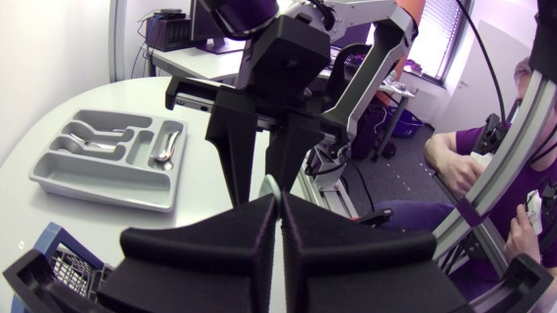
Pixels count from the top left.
Pixel (x=257, y=62) has a depth from the camera of 149 mm.
Of pixel (x=91, y=159) and pixel (x=436, y=109), the one farther from the camera is pixel (x=436, y=109).
The range from the camera to pixel (x=295, y=169) is 172 mm.
The 3D distance between pixel (x=220, y=125) and pixel (x=437, y=120) comes to 3847 mm.
Between pixel (x=437, y=120) and pixel (x=383, y=149), the nearer to the camera turns out to be pixel (x=383, y=149).
The camera sees pixel (x=220, y=125) at a depth of 162 mm.
The direct distance between pixel (x=257, y=62) and pixel (x=383, y=149) works out to 2250 mm.
